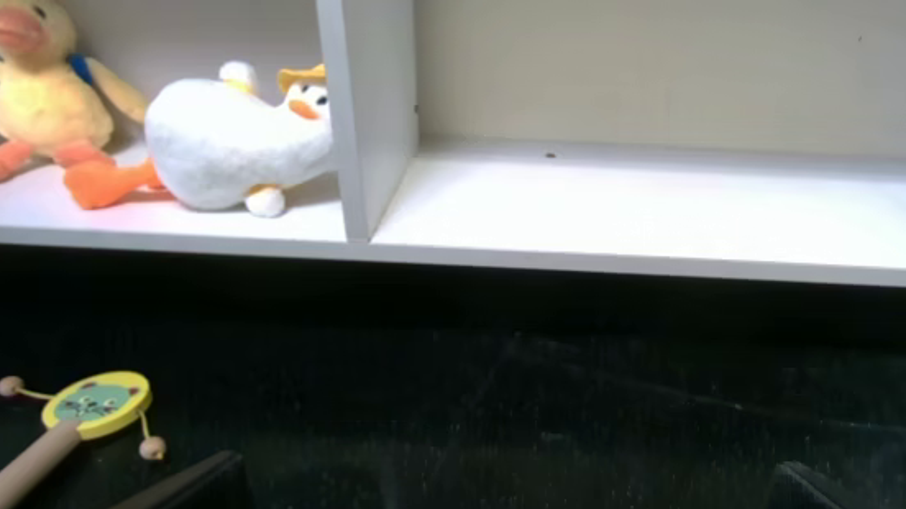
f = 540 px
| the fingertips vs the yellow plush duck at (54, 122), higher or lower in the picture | lower |
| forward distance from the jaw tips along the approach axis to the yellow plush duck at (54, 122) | 0.30 meters |
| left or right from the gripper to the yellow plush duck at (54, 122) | left |
